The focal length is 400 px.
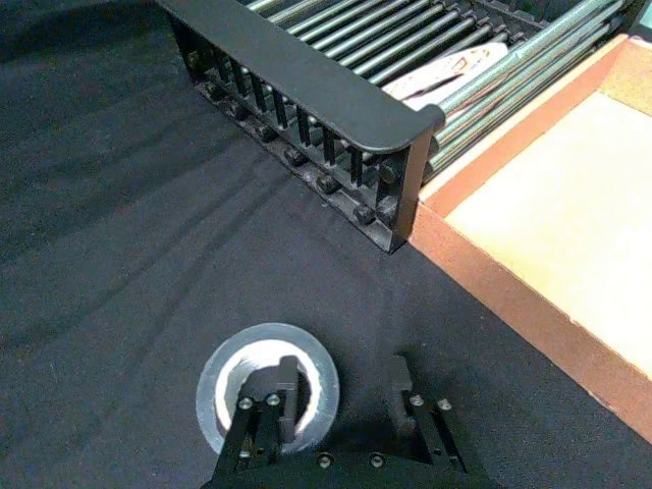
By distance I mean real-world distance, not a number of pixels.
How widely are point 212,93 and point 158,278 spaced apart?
0.496 ft

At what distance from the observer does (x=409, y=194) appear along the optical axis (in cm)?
18.5

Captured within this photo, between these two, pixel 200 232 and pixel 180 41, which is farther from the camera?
pixel 180 41

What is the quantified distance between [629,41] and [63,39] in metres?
0.46

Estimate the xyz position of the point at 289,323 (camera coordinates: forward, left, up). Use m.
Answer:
(0.203, 0.020, -0.037)

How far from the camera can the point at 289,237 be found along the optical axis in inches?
9.11

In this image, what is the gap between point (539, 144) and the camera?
0.25 meters

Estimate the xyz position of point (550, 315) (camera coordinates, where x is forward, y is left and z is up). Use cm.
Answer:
(17.0, -9.5, -2.8)

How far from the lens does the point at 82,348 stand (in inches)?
8.02

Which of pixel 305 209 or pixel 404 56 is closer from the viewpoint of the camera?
pixel 305 209

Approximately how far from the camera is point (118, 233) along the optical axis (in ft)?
0.79

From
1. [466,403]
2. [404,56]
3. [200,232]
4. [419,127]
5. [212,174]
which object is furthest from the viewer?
[404,56]

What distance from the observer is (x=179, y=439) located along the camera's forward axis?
0.18 m

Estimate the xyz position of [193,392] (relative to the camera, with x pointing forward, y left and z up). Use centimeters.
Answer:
(18.8, 6.4, -6.7)

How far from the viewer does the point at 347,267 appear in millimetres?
218

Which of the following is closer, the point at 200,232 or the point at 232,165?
the point at 200,232

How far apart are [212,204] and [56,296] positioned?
100 mm

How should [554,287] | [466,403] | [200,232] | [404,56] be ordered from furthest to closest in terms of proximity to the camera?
[404,56] > [200,232] > [554,287] > [466,403]

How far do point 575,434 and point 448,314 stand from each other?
0.235 ft

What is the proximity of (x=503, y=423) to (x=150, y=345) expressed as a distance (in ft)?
0.56

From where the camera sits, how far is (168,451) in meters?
0.17

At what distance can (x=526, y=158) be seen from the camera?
24.8 cm

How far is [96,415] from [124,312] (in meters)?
0.05
